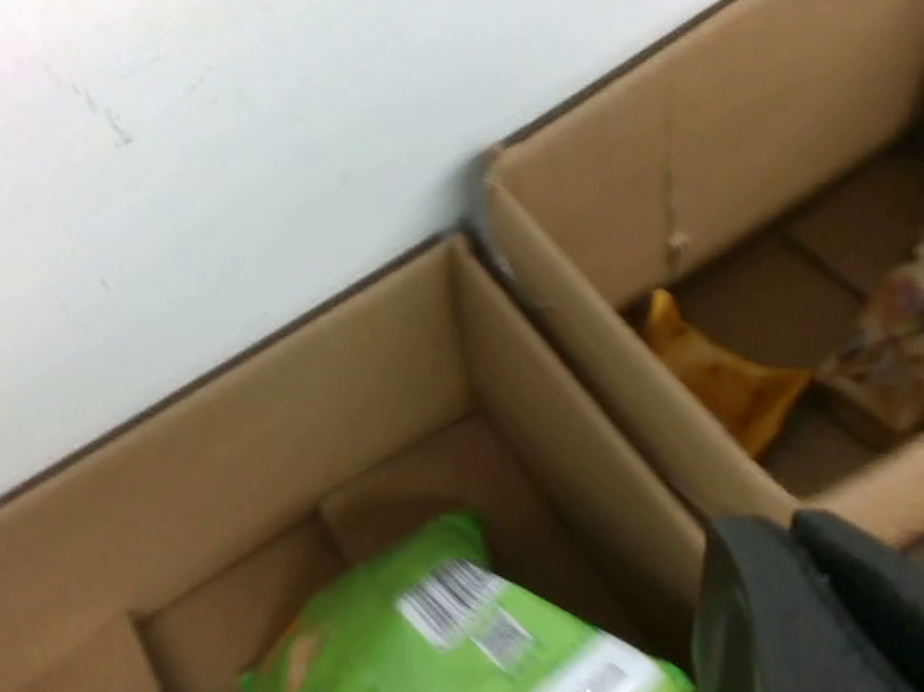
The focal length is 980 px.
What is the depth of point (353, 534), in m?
0.49
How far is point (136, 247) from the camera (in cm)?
33.9
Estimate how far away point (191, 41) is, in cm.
28.7
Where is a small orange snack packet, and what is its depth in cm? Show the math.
Pixel: (748, 395)
Endpoints: (644, 338), (785, 416)
Size in pixels = √((785 - 644)² + (416 - 338)²) = 161 px
Physical size ≈ 7.2 cm
Distance from the camera = focal length · physical size / size in pixels = 980 · 7.2 / 161 = 43.8 cm
